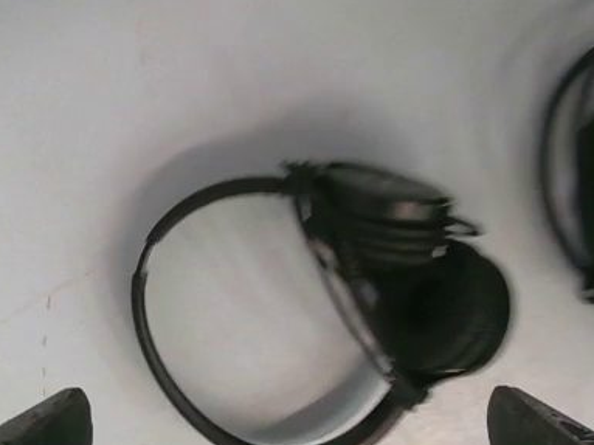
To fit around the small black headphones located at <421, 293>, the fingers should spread seven inches.
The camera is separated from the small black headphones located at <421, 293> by thirteen inches.
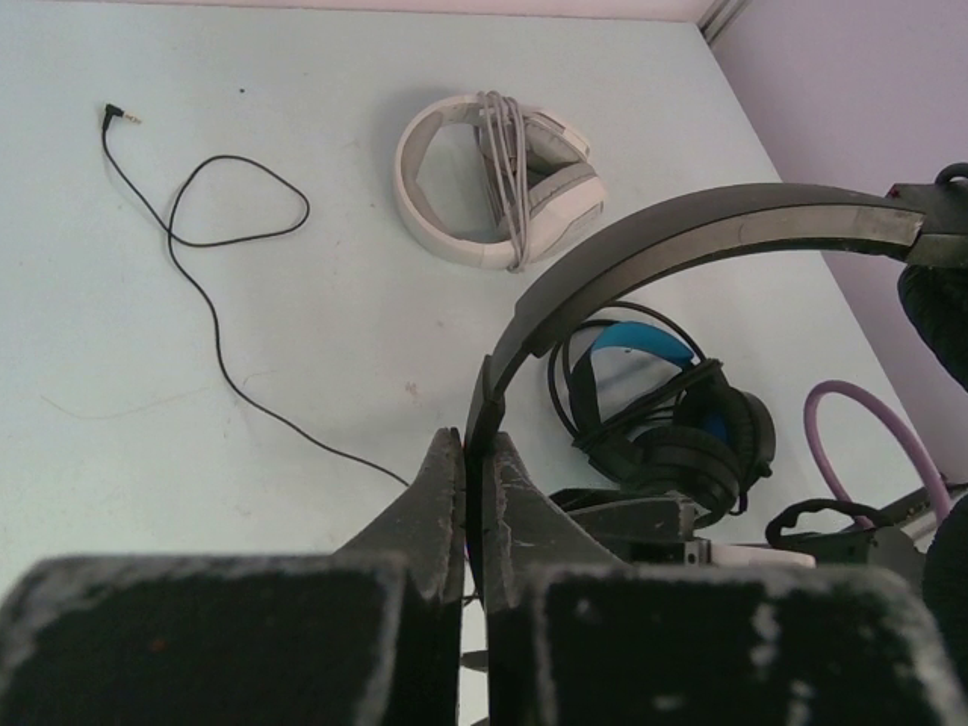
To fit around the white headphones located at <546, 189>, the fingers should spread eight inches.
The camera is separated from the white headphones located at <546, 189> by twenty-three inches.
